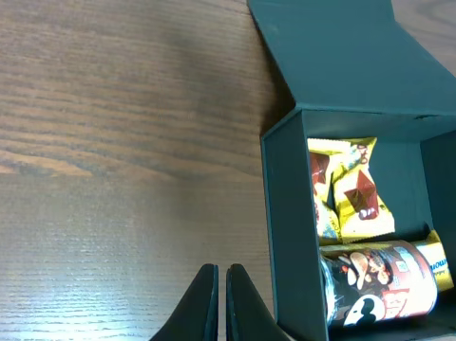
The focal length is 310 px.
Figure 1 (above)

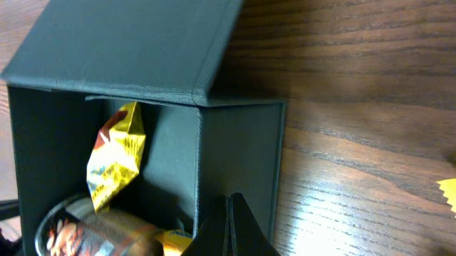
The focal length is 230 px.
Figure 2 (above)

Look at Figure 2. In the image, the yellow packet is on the left.
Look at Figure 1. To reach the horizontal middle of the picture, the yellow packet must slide left.
